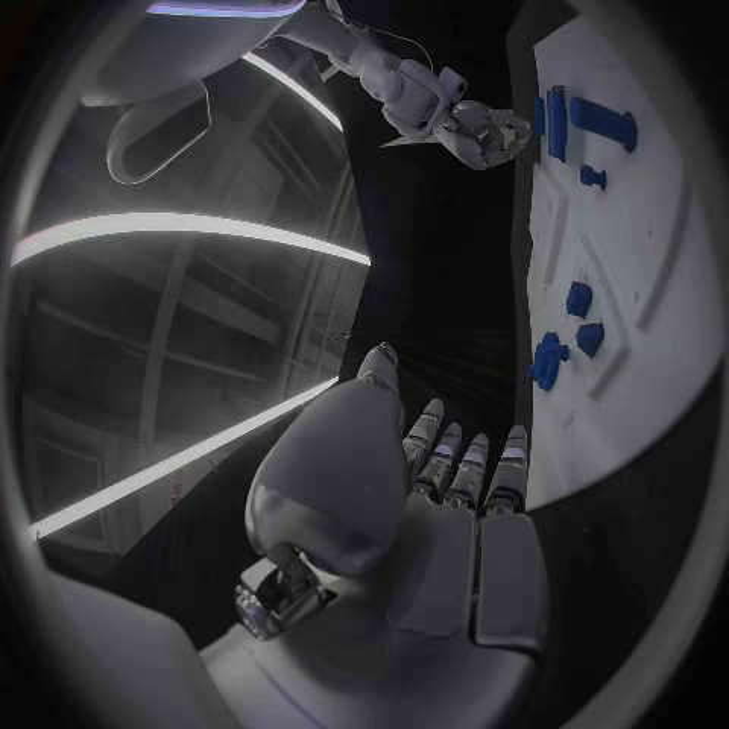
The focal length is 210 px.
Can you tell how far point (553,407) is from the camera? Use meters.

Point (553,407) sits about 0.146 meters away.

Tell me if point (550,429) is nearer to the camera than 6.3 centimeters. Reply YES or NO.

NO.

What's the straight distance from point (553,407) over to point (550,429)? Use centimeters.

Best guess: 1.6 centimeters.

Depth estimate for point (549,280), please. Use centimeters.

Point (549,280) sits about 16.8 centimeters away.

